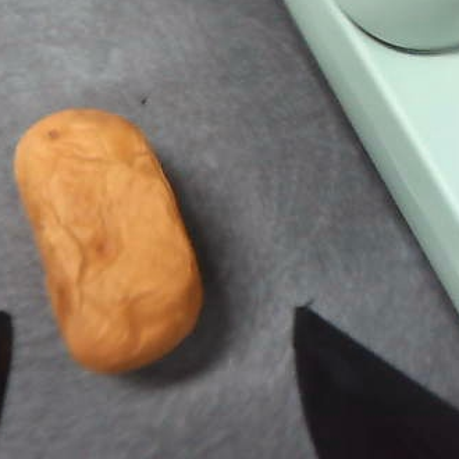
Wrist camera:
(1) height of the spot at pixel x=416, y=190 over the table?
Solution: Its height is 4.4 centimeters.
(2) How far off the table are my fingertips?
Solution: The drop is 10.1 centimeters.
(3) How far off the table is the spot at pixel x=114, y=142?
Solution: It's 4.5 centimeters up.
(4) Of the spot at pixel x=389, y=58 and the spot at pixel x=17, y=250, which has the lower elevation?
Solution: It's the spot at pixel x=17, y=250.
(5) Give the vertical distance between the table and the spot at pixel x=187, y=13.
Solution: Its height is 0.0 centimeters.
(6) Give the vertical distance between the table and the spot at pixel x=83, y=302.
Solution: It's 4.5 centimeters up.
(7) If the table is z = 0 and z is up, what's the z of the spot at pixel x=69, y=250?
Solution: It's 4.7 centimeters up.
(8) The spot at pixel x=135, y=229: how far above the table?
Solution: Its height is 4.6 centimeters.
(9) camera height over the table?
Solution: It's 22.4 centimeters up.
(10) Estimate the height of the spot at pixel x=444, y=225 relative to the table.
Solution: Its height is 4.7 centimeters.
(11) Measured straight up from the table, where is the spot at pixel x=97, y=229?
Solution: Its height is 4.6 centimeters.
